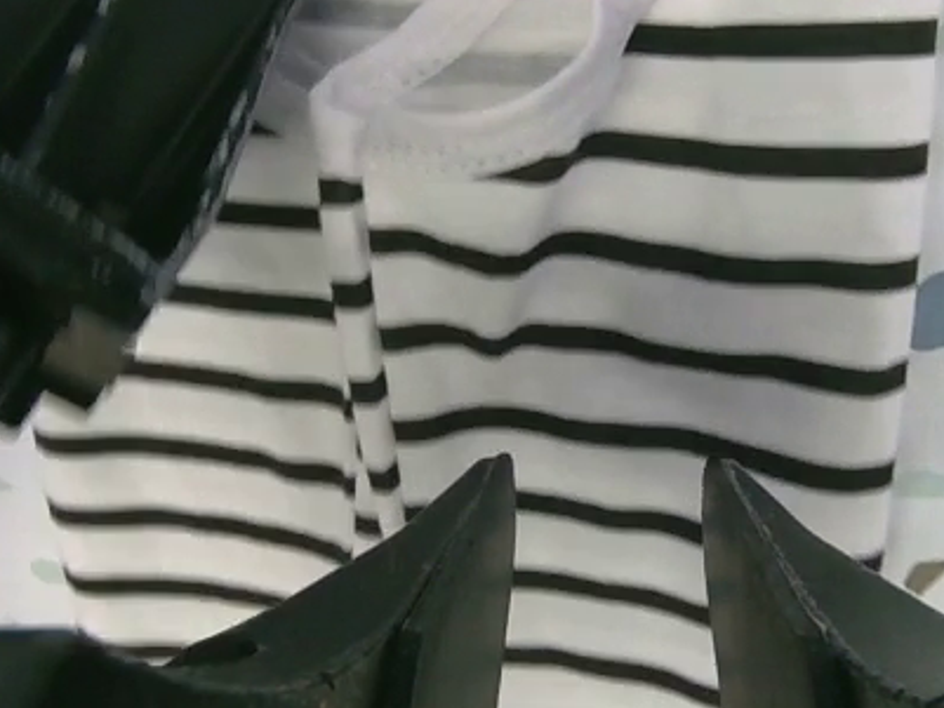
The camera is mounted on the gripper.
approach-axis distance from the jaw tips to the striped cloth located at (573,215):
4.8 centimetres
sideways move to the striped cloth located at (573,215):
0.6 centimetres to the left
